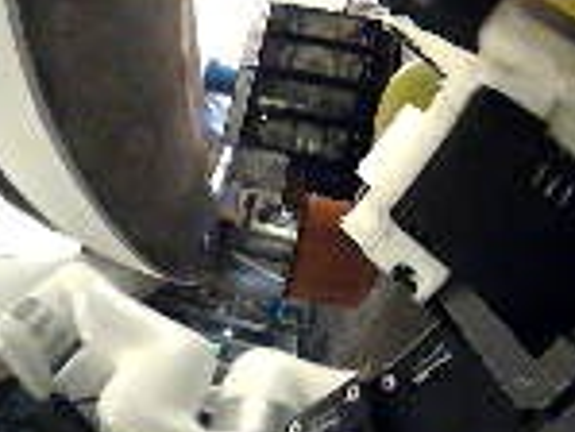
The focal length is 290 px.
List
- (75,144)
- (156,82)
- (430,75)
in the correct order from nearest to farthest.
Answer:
(430,75), (75,144), (156,82)

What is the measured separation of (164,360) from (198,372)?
0.040 meters

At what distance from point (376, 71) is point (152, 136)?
2.550 meters

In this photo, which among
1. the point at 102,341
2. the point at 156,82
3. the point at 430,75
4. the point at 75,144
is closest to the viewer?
the point at 102,341

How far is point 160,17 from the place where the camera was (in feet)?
6.140

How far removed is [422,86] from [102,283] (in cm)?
69.6

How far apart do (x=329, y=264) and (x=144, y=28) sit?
2.626 metres

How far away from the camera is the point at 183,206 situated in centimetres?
365.7

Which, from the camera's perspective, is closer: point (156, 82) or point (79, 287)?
point (79, 287)

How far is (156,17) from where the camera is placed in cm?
183.1

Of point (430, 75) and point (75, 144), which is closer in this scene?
point (430, 75)

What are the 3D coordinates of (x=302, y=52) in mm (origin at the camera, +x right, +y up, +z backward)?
(176, 1861, -2996)

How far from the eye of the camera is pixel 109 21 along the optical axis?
57.18 inches

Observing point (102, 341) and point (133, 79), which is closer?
point (102, 341)

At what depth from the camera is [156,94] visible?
229.4 centimetres

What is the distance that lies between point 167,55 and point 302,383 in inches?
104.94

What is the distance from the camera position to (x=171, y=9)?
1951mm

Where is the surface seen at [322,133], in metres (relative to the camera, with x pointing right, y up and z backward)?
(0.410, 0.955, -3.318)

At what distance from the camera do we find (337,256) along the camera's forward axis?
9.343 ft

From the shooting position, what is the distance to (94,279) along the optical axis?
13.65 inches

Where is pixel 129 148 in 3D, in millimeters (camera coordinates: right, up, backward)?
(-1338, 506, -2251)

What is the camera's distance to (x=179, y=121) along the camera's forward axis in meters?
2.848

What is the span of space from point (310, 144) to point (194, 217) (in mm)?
1967
